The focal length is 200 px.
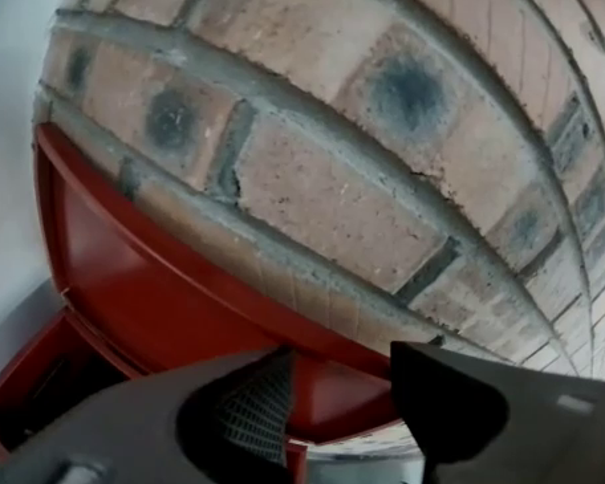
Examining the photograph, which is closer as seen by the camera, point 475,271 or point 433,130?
point 433,130

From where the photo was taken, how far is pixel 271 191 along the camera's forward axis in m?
0.092

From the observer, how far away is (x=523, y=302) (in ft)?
0.309

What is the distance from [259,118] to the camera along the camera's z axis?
7.8 centimetres

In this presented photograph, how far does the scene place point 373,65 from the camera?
60mm

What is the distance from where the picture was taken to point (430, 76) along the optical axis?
0.056m

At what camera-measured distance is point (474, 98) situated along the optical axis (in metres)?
0.054

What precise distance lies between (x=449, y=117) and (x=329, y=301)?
0.114m

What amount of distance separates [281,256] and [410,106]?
0.093 meters

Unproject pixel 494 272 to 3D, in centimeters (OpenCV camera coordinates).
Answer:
(11.7, 1.9, 8.8)

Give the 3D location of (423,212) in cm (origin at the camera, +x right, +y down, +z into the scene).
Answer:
(5.6, -1.4, 8.2)

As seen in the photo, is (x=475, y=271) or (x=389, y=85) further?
(x=475, y=271)

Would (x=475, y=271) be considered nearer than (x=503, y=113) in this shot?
No

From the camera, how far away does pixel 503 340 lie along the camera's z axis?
0.382 feet

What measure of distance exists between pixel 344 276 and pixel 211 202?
80 mm

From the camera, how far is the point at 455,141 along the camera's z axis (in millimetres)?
64

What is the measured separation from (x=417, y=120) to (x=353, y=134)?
27mm

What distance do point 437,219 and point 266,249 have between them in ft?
0.291

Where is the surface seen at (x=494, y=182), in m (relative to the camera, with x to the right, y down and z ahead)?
(0.089, -0.030, 0.067)

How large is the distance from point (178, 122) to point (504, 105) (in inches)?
5.86

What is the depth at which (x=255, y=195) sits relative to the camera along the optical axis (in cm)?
9.5
